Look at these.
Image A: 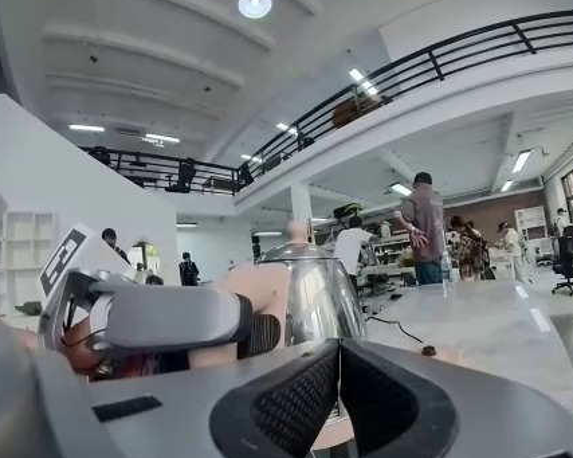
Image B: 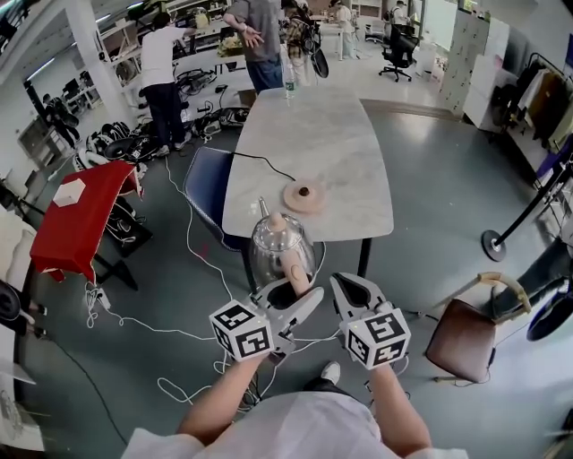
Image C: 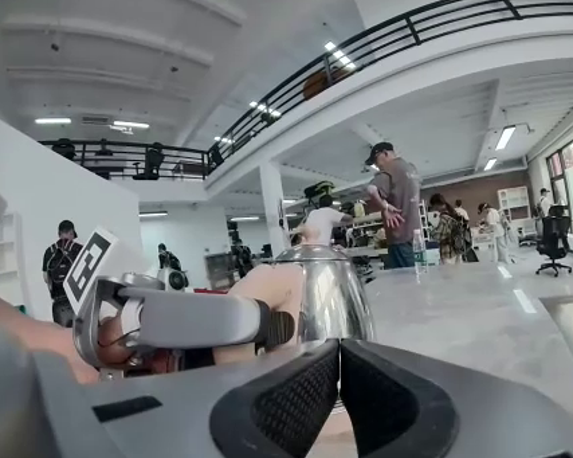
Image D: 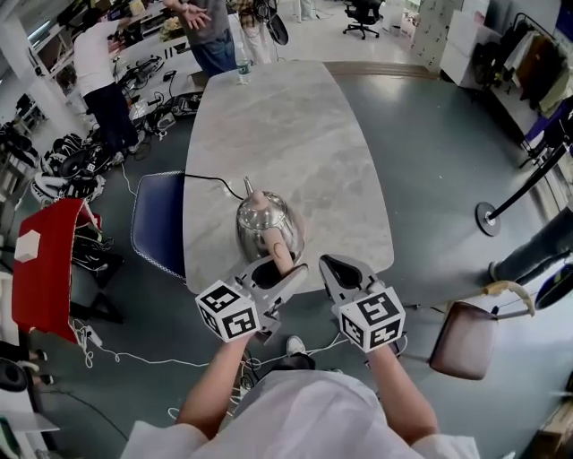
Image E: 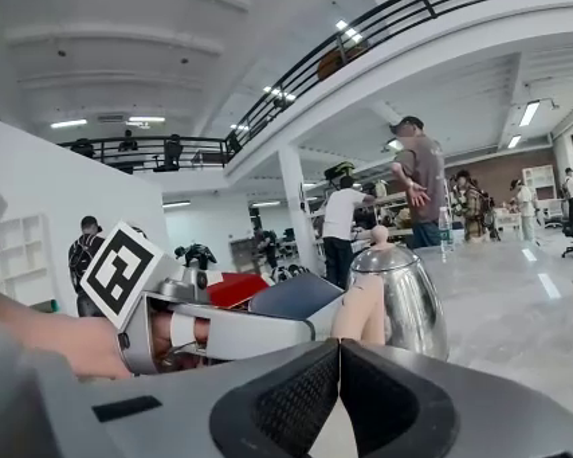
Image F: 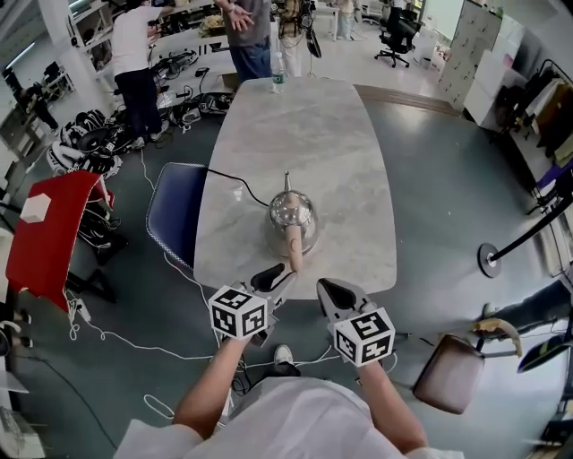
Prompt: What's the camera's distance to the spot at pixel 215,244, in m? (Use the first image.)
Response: 5.84

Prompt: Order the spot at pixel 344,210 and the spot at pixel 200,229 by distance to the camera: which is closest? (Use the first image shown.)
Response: spot at pixel 344,210

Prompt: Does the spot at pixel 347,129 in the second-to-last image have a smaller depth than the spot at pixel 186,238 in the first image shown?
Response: yes

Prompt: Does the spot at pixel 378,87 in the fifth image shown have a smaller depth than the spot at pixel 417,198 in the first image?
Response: no

